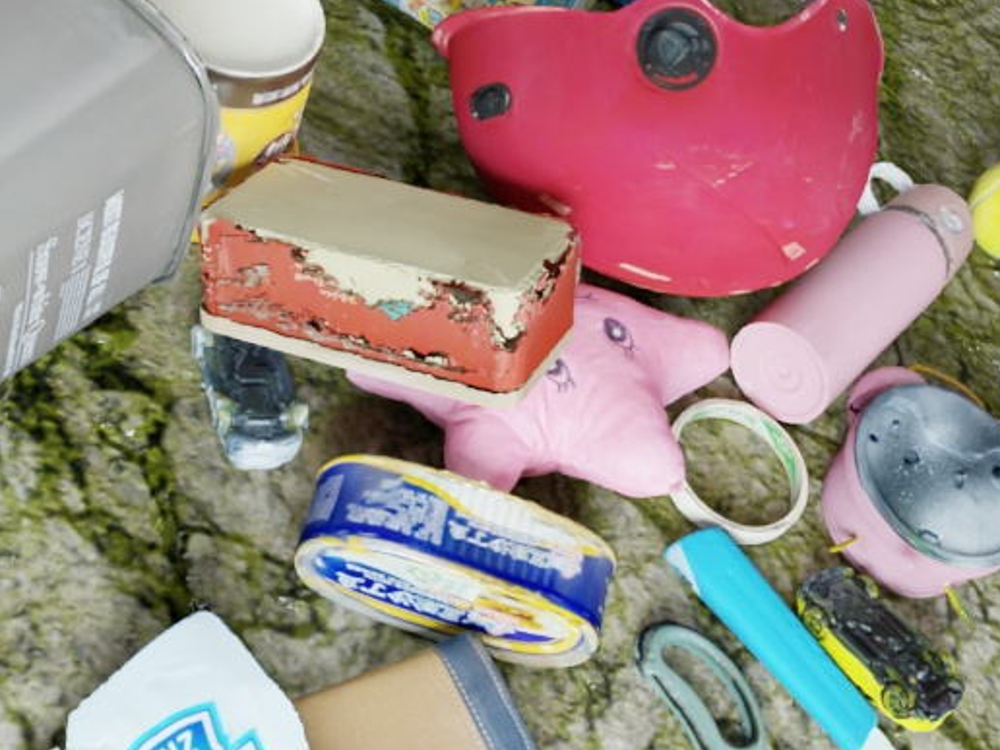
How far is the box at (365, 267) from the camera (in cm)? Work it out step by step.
Edges: (197, 233), (573, 322)
Actual size parallel to the image plane ≈ 18.2 cm
Size in pixels = √((573 - 197)² + (322 - 233)²) = 386 px
Focal length ≈ 1780 px
Distance = focal length · actual size / size in pixels = 1780 · 18.2 / 386 = 83.9 cm
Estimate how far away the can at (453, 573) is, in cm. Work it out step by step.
Edges: (306, 514), (603, 604)
Actual size parallel to the image plane ≈ 14.5 cm
Size in pixels = √((603 - 306)² + (604 - 514)²) = 310 px
Distance = focal length · actual size / size in pixels = 1780 · 14.5 / 310 = 83.3 cm
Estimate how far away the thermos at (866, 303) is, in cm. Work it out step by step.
Edges: (751, 400), (958, 193)
Actual size parallel to the image plane ≈ 17.4 cm
Size in pixels = √((958 - 751)² + (400 - 193)²) = 293 px
Distance = focal length · actual size / size in pixels = 1780 · 17.4 / 293 = 105.7 cm
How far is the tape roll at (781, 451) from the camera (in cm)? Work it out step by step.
Edges: (740, 400), (740, 545)
Actual size parallel to the image plane ≈ 7.9 cm
Size in pixels = 545 - 400 = 145 px
Distance = focal length · actual size / size in pixels = 1780 · 7.9 / 145 = 97.0 cm
